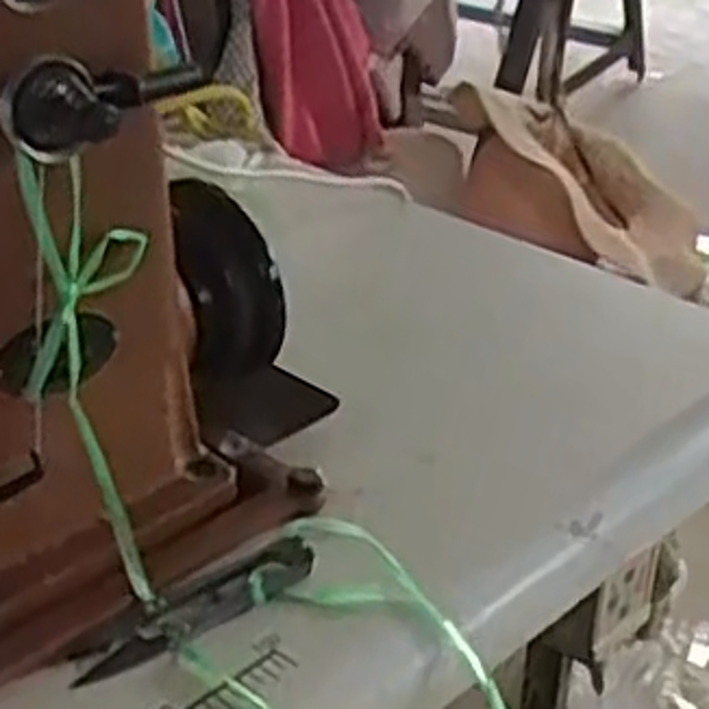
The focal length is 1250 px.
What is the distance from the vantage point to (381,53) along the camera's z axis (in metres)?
1.347

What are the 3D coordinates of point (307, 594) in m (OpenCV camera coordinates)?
(-0.018, 0.092, 0.473)

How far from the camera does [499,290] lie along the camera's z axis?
2.368 ft

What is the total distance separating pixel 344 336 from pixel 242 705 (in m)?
0.355

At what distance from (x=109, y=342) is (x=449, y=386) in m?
0.301

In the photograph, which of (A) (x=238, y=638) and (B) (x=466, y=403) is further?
(B) (x=466, y=403)

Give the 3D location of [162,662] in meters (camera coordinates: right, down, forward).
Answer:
(-0.069, 0.110, 0.440)

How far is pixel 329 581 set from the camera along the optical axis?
18.75 inches

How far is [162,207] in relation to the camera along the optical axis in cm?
47.7

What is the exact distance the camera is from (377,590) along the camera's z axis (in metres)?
0.472

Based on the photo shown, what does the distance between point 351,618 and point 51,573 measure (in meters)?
0.116

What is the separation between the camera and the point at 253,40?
1218 mm

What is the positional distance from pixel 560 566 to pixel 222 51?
79.2 cm

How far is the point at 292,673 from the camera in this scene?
0.439 meters

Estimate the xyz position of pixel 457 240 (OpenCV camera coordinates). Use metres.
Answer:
(0.061, -0.067, 0.749)

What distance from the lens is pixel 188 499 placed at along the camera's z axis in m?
0.512

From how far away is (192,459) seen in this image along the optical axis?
52.3 centimetres

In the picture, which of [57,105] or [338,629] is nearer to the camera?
[57,105]

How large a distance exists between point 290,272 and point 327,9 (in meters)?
0.551

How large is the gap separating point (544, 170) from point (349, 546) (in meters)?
0.804

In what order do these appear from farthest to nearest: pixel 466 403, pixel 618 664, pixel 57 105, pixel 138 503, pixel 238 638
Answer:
pixel 618 664, pixel 466 403, pixel 138 503, pixel 238 638, pixel 57 105

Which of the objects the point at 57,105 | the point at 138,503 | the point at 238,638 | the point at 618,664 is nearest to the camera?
the point at 57,105

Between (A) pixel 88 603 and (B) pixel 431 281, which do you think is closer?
(A) pixel 88 603
